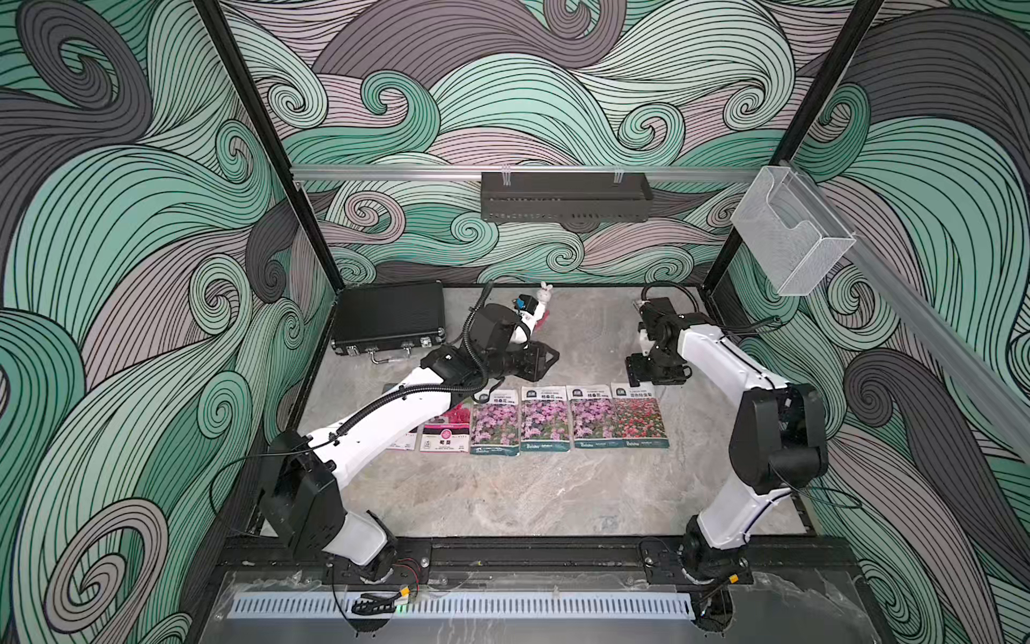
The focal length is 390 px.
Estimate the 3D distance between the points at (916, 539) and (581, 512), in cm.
55.2
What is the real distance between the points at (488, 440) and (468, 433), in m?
0.052
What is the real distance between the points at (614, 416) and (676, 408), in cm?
15.8
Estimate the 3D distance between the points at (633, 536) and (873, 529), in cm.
43.3
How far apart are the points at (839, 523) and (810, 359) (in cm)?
33.6
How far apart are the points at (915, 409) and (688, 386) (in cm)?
41.5
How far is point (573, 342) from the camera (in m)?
1.096
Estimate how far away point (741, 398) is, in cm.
50.0
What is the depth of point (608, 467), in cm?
87.3
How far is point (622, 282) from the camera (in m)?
1.272
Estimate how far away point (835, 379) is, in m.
0.812
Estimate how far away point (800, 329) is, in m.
0.906
